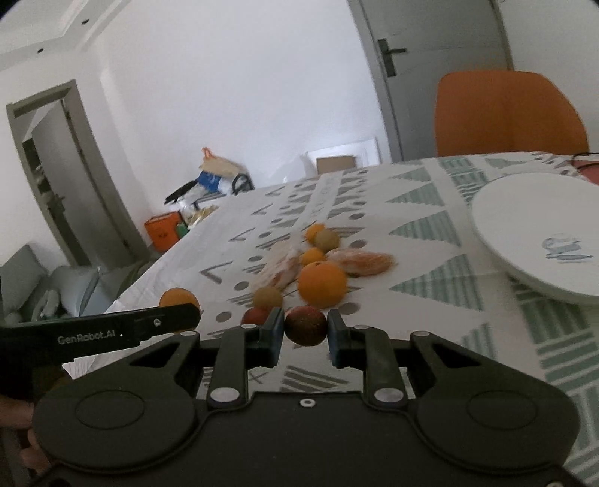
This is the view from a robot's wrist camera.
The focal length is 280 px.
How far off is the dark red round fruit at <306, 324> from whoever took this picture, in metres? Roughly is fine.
I'd estimate 0.12 m.

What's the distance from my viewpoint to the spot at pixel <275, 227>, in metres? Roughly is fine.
About 0.39 m from the camera.

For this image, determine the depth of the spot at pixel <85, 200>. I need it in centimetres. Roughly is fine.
It's roughly 222 cm from the lens.

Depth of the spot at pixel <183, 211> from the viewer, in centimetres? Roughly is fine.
That's 202 cm.

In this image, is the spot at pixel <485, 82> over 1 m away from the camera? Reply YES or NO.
NO.

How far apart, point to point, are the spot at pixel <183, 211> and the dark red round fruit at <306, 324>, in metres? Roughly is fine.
About 2.16 m apart.

